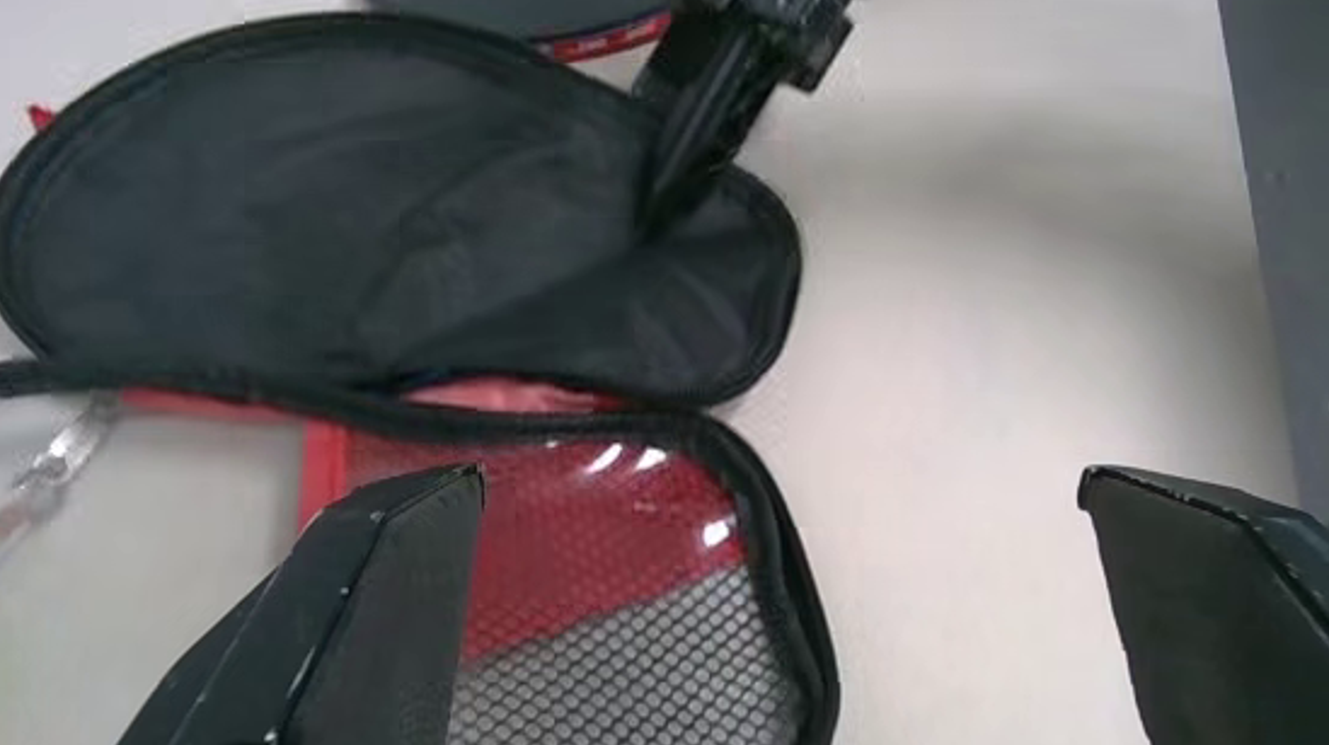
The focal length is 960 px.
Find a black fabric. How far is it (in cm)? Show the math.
Pixel: (340, 199)
Endpoints: (7, 173), (791, 233)
Size in pixels = √((791 - 7)² + (233 - 173)²) = 786 px
Physical size ≈ 26.6 cm
Depth = focal length · physical size / size in pixels = 960 · 26.6 / 786 = 32.5 cm
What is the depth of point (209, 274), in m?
0.29
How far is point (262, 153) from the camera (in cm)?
33.1
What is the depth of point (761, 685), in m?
0.22
